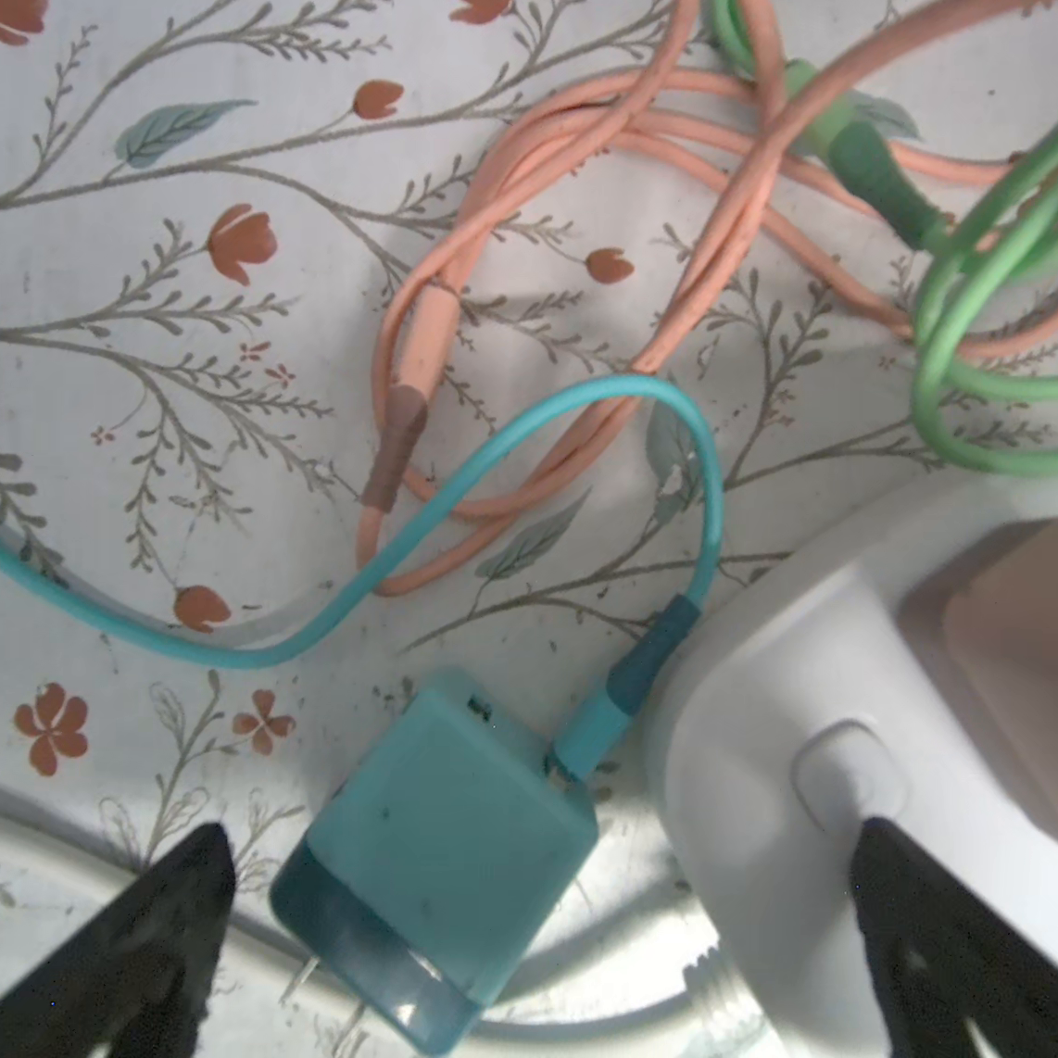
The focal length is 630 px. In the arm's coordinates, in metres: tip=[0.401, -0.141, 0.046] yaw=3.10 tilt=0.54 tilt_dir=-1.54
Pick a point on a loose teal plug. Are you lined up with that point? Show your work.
Loose teal plug: pixel (433, 871)
Spot straight below the gripper: (536, 830)
Error right in the picture: about -0.017 m
Error up in the picture: about -0.006 m
Picture right, in the arm's axes = (cos(yaw), sin(yaw)) = (cos(3.10), sin(3.10)) = (-0.999, 0.042)
Picture up, in the arm's axes = (-sin(yaw), cos(yaw)) = (-0.042, -0.999)
Move = error right * picture right + error up * picture up = -0.017 * (-0.999, 0.042) + (-0.006) * (-0.042, -0.999) = (0.017, 0.005) m
New position = tip + move = (0.401, -0.141) + (0.017, 0.005) = (0.418, -0.136) m
Distance to move = sqrt(0.017^2 + 0.005^2) = 0.018 m
Lined up (within 0.02 m)? 0.018 < 0.02, so yes
